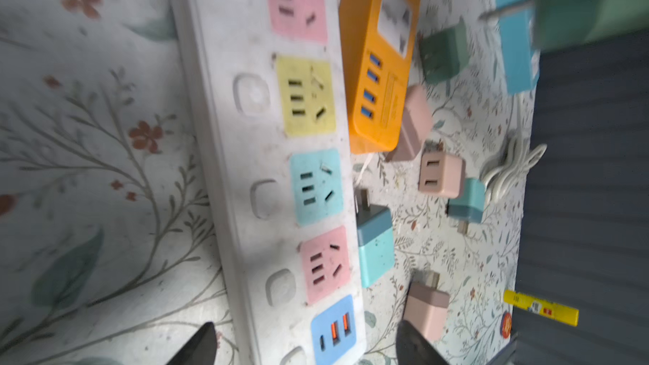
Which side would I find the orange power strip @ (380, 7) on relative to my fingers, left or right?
right

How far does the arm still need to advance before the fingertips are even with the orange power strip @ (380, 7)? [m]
0.121 m

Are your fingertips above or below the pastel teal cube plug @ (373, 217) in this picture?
below

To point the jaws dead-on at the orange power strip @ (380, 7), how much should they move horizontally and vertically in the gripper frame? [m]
0.047 m right, 0.119 m up

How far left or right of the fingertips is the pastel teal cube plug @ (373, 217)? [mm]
48 mm right

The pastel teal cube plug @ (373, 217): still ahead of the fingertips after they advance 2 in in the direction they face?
yep

